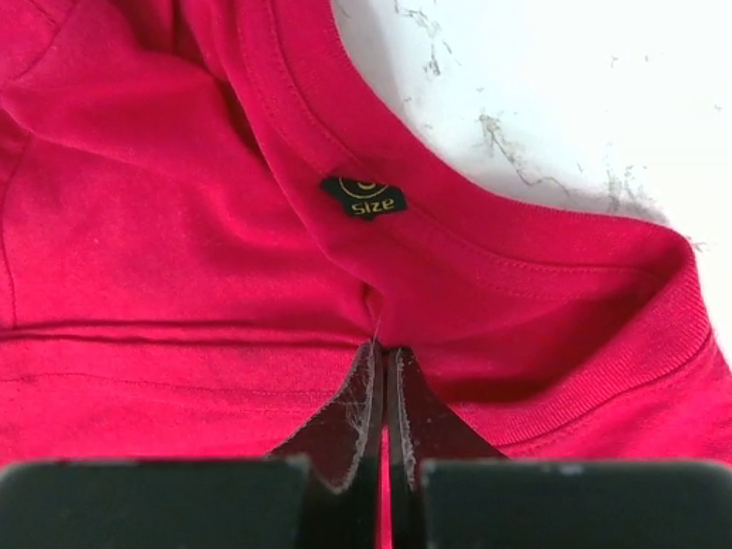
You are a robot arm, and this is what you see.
(1) Please report the distance between the lens and the red shirt at <158, 223>. Use centimeters. Round it. Write numbers in words. Write "not visible" for anything that's not in the picture.
Solution: Sixteen centimetres.
